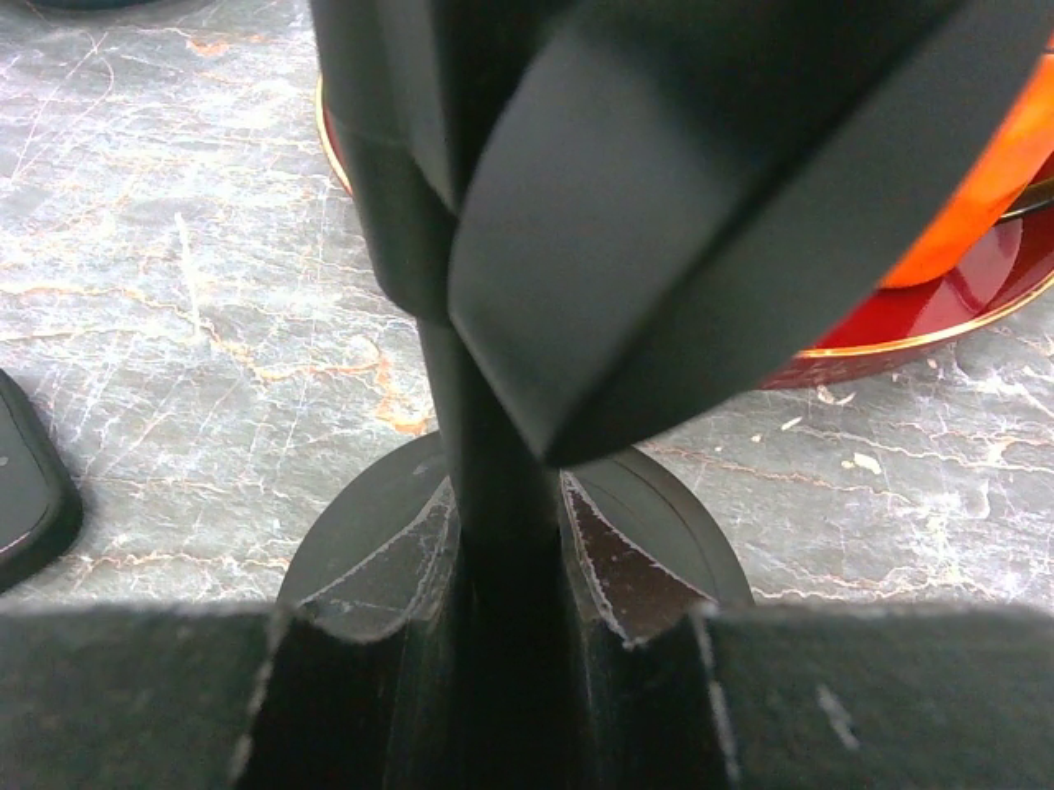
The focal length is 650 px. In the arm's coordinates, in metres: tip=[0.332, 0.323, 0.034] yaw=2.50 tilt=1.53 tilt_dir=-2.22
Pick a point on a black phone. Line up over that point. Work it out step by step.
Black phone: pixel (41, 511)
Where the gripper would land: (513, 538)
Gap right in the image ≈ -0.120 m
Gap up in the image ≈ 0.003 m
Image right, in the arm's axes = (cos(yaw), sin(yaw)) = (cos(2.50), sin(2.50)) = (-0.801, 0.598)
Image up, in the arm's axes = (-sin(yaw), cos(yaw)) = (-0.598, -0.801)
Move = gap right × image right + gap up × image up = -0.120 × (-0.801, 0.598) + 0.003 × (-0.598, -0.801) = (0.094, -0.074) m
Target = tip + move = (0.332, 0.323) + (0.094, -0.074) = (0.426, 0.249) m
Length of the move = √(0.094² + (-0.074)²) = 0.120 m
Lined up to begin with (within 0.02 m)? 0.120 ≥ 0.02, so no
